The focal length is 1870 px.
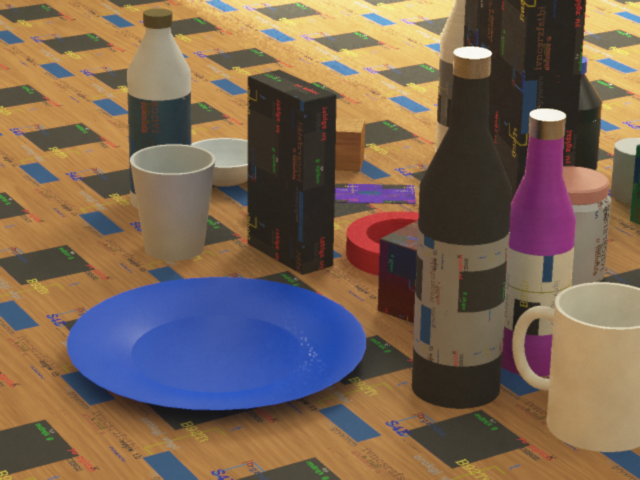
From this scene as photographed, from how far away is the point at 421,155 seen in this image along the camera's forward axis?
2130mm

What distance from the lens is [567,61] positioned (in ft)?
5.843

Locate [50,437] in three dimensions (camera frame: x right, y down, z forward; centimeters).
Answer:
(-21.9, 16.0, 151.8)

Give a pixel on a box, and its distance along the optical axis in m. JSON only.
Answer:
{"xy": [291, 170], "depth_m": 1.792}

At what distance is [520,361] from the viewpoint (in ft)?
5.115

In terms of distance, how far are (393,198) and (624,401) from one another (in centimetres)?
56.5

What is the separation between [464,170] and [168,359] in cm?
32.8

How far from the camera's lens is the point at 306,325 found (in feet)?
5.567

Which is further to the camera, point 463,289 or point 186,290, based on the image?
point 186,290

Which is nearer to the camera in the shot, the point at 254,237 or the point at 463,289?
the point at 463,289

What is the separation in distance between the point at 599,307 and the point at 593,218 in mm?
227

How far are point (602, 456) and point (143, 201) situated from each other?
55.6 cm

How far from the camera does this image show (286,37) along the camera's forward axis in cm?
254.1

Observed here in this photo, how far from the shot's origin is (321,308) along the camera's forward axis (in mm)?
1717

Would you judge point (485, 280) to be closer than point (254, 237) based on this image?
Yes

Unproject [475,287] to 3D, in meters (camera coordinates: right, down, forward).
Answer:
(0.127, 0.039, 1.530)

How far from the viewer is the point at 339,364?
5.295 ft

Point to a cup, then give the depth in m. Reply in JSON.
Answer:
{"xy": [173, 198], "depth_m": 1.811}

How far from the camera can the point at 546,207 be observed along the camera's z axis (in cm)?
157.5
